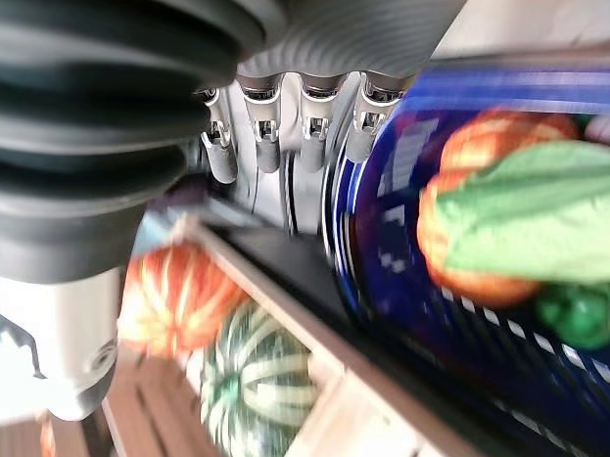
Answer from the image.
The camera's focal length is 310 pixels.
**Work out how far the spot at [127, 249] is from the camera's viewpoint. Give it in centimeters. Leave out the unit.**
6.2

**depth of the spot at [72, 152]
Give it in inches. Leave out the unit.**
1.7

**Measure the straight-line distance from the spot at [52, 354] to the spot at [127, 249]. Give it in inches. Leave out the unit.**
1.0

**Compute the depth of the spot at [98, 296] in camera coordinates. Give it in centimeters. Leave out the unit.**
6.0

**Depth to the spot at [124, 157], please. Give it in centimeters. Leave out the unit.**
5.0

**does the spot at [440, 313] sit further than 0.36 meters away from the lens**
yes

